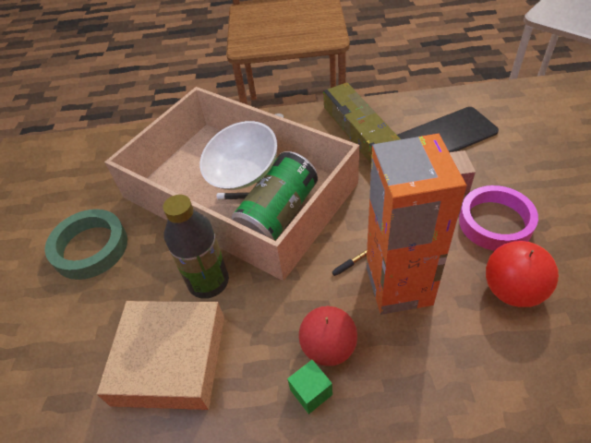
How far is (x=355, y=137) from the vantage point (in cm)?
75.9

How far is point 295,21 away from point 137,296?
4.837 ft

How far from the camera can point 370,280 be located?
60.8cm

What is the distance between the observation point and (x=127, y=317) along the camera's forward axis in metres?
0.563

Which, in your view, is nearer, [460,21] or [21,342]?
[21,342]

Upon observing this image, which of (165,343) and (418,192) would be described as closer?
(418,192)

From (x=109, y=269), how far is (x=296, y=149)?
0.322m

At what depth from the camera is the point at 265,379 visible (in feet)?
1.780

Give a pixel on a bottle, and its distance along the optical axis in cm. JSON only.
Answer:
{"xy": [194, 248], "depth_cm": 53.7}

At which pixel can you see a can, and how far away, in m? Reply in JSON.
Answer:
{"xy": [277, 196], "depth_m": 0.624}

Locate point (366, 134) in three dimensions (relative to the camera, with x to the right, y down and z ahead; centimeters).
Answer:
(10.8, -13.3, 73.6)

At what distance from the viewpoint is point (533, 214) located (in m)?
0.628

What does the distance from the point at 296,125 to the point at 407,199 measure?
31.9 centimetres

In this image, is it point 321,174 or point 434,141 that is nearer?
point 434,141

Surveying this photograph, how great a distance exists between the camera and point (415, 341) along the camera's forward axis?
55.7 cm

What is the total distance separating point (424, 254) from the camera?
19.47 inches

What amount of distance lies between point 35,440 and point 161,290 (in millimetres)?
211

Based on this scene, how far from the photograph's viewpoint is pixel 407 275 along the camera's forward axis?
0.521 meters

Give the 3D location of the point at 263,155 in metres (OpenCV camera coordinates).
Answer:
(-0.045, -0.093, 0.678)
